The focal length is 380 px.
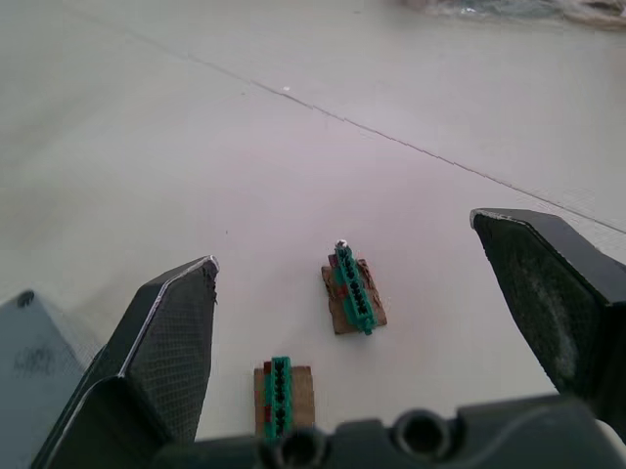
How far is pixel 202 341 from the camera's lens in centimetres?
8.7

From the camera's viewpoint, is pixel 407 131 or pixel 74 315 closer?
pixel 74 315

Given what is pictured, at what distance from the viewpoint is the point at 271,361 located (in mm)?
171

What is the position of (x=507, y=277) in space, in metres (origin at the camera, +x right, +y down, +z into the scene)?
(0.044, 0.010, 0.085)

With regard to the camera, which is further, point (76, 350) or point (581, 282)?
point (76, 350)

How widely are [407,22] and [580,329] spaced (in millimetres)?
390

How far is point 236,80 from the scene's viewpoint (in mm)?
323

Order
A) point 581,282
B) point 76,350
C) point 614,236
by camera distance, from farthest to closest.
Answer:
point 614,236 > point 76,350 > point 581,282

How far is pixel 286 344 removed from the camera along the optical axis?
183 mm

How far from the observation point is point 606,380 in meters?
0.061

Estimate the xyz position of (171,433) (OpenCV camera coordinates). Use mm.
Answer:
(-25, 35, 66)

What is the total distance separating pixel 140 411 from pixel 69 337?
106 millimetres

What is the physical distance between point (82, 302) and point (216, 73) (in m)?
0.224

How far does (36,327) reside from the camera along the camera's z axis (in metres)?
0.144

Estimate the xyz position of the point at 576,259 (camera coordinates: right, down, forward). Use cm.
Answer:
(4.6, 0.5, 6.5)

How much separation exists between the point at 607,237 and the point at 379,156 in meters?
0.149

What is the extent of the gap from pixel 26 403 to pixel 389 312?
0.152m

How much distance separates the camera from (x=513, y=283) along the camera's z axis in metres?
0.083

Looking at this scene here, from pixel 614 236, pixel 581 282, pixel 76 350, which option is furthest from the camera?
pixel 614 236

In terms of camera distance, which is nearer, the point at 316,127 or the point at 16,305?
the point at 16,305

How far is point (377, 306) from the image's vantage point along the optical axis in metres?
0.195

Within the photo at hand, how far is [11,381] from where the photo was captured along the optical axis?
0.129 meters

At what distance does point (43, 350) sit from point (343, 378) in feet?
0.396
